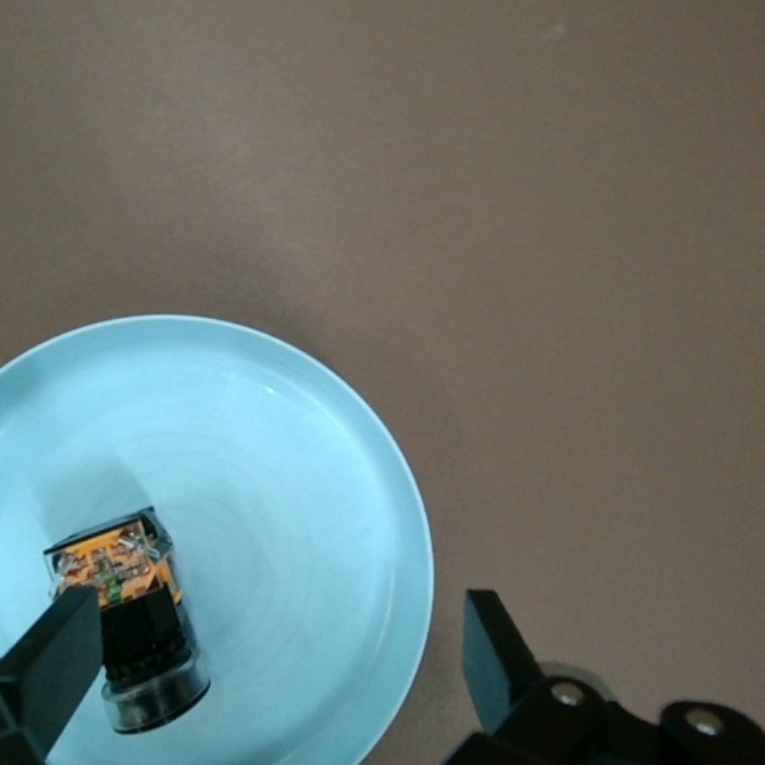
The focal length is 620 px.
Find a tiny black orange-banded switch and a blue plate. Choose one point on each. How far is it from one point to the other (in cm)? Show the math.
Tiny black orange-banded switch: pixel (121, 557), depth: about 20.2 cm
Blue plate: pixel (278, 482), depth: about 23.1 cm
Gap across the image: about 5.3 cm
Depth gap = 23.1 - 20.2 = 2.9 cm
Distance = sqrt(gap across the image^2 + depth gap^2) = sqrt(5.3^2 + 2.9^2) = 6.0 cm
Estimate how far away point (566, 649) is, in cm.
24.4
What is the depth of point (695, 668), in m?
0.249
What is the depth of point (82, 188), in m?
0.228
